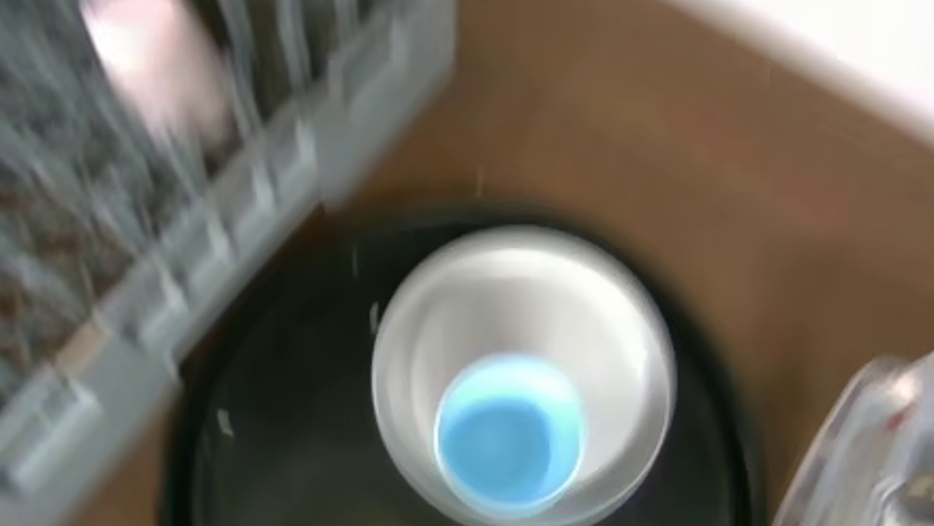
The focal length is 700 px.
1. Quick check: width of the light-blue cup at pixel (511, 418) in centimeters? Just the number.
9.5
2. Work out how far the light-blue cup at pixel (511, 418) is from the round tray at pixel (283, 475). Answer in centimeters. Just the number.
14.6
